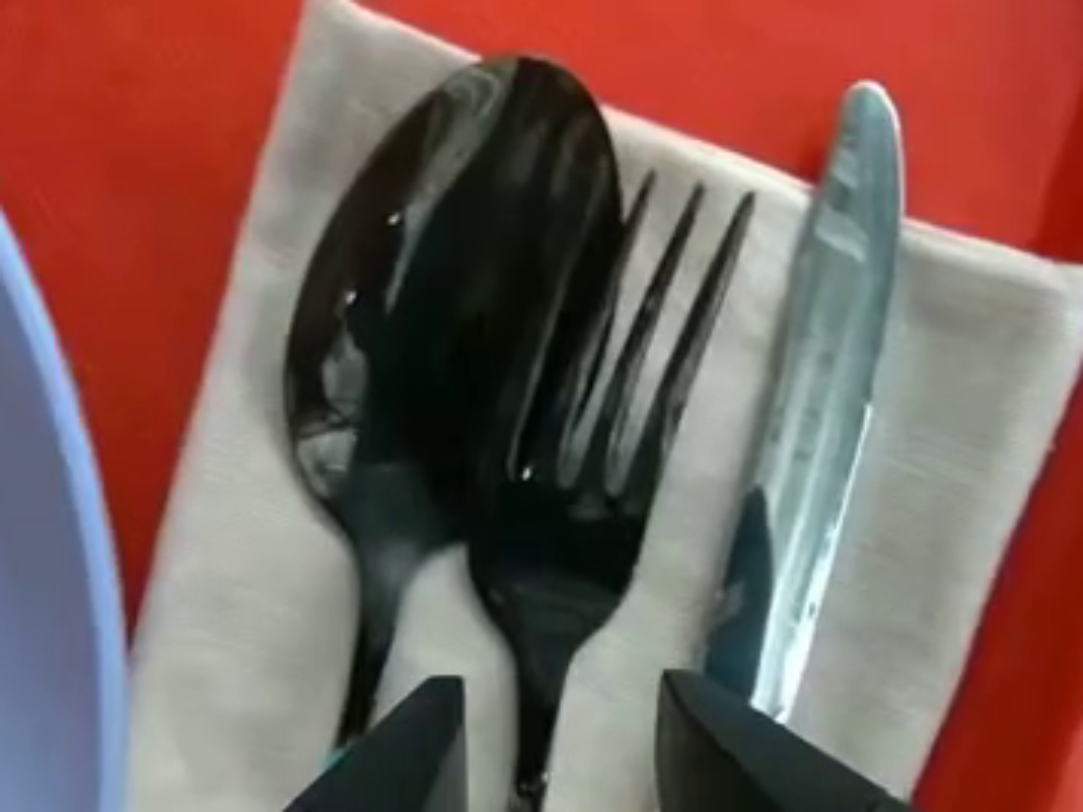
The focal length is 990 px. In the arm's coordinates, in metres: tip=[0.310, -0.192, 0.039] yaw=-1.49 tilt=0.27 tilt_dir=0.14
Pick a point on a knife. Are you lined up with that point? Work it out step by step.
Knife: at (825, 354)
Going straight down, the gripper lands at: (536, 649)
Offset right in the picture ≈ 0.041 m
Offset up in the picture ≈ 0.043 m
Picture right, in the arm's axes = (cos(yaw), sin(yaw)) = (cos(-1.49), sin(-1.49)) = (0.081, -0.997)
Picture up, in the arm's axes = (-sin(yaw), cos(yaw)) = (0.997, 0.081)
Move = offset right × picture right + offset up × picture up = 0.041 × (0.081, -0.997) + 0.043 × (0.997, 0.081) = (0.046, -0.037) m
Goal = tip + move = (0.310, -0.192) + (0.046, -0.037) = (0.356, -0.229) m
Length of the move = √(0.046² + (-0.037)²) = 0.059 m
Lined up (within 0.02 m)? 0.059 ≥ 0.02, so no
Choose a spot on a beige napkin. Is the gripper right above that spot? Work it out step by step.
Beige napkin: at (250, 591)
Going straight down, the gripper lands at: (536, 649)
Offset right in the picture ≈ -0.040 m
Offset up in the picture ≈ 0.009 m
Picture right, in the arm's axes = (cos(yaw), sin(yaw)) = (cos(-1.49), sin(-1.49)) = (0.081, -0.997)
Picture up, in the arm's axes = (-sin(yaw), cos(yaw)) = (0.997, 0.081)
Move = offset right × picture right + offset up × picture up = -0.040 × (0.081, -0.997) + 0.009 × (0.997, 0.081) = (0.006, 0.041) m
Goal = tip + move = (0.310, -0.192) + (0.006, 0.041) = (0.316, -0.151) m
Length of the move = √(0.006² + 0.041²) = 0.041 m
Lined up (within 0.02 m)? 0.041 ≥ 0.02, so no
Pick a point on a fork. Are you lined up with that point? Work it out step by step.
Fork: at (570, 494)
Going straight down, the gripper lands at: (536, 649)
Offset right in the picture ≈ 0.005 m
Offset up in the picture ≈ 0.023 m
Picture right, in the arm's axes = (cos(yaw), sin(yaw)) = (cos(-1.49), sin(-1.49)) = (0.081, -0.997)
Picture up, in the arm's axes = (-sin(yaw), cos(yaw)) = (0.997, 0.081)
Move = offset right × picture right + offset up × picture up = 0.005 × (0.081, -0.997) + 0.023 × (0.997, 0.081) = (0.023, -0.003) m
Goal = tip + move = (0.310, -0.192) + (0.023, -0.003) = (0.333, -0.195) m
Length of the move = √(0.023² + (-0.003)²) = 0.023 m
Lined up (within 0.02 m)? 0.023 ≥ 0.02, so no
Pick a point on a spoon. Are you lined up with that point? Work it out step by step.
Spoon: at (482, 202)
Going straight down, the gripper lands at: (536, 649)
Offset right in the picture ≈ -0.008 m
Offset up in the picture ≈ 0.061 m
Picture right, in the arm's axes = (cos(yaw), sin(yaw)) = (cos(-1.49), sin(-1.49)) = (0.081, -0.997)
Picture up, in the arm's axes = (-sin(yaw), cos(yaw)) = (0.997, 0.081)
Move = offset right × picture right + offset up × picture up = -0.008 × (0.081, -0.997) + 0.061 × (0.997, 0.081) = (0.060, 0.013) m
Goal = tip + move = (0.310, -0.192) + (0.060, 0.013) = (0.370, -0.179) m
Length of the move = √(0.060² + 0.013²) = 0.061 m
Lined up (within 0.02 m)? 0.061 ≥ 0.02, so no
